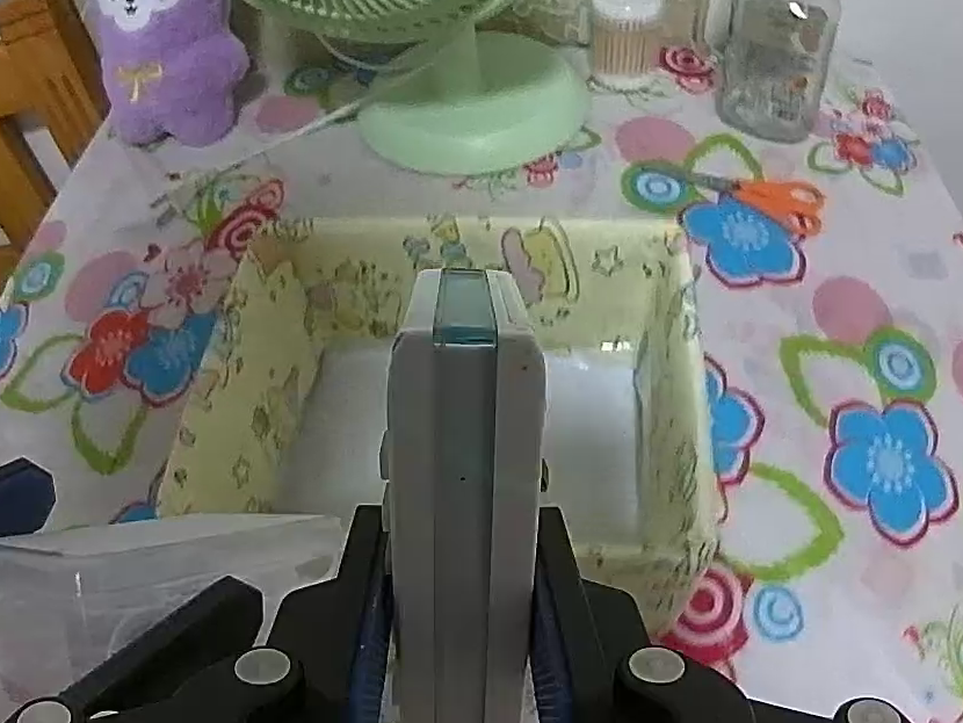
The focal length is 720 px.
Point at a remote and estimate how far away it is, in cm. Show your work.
Location: (461, 554)
Endpoints: (392, 578), (533, 581)
Span in pixels = √((533 − 392)² + (581 − 578)²) = 141 px
Actual span ≈ 1.9 cm
Distance = focal length × actual span ÷ span in pixels = 720 × 1.9 ÷ 141 = 9.7 cm
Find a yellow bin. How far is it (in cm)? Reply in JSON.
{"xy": [670, 438], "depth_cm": 25.9}
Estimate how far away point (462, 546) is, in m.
0.09
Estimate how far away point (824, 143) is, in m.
0.47
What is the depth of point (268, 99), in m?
0.57
